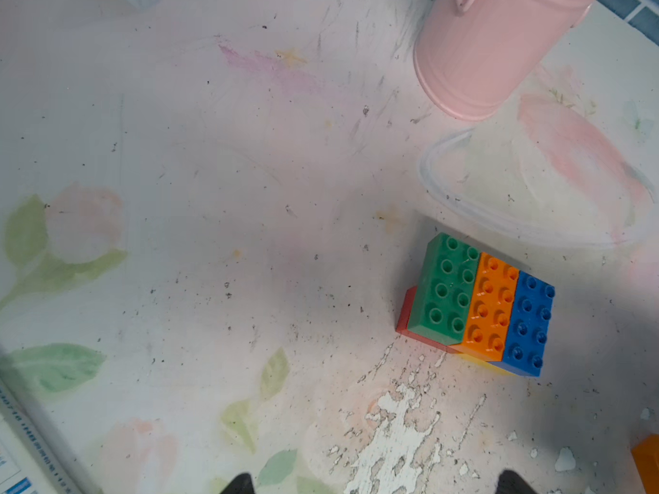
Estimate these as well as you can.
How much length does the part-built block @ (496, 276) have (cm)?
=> 6.6cm.
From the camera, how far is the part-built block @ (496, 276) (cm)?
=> 22.6cm.
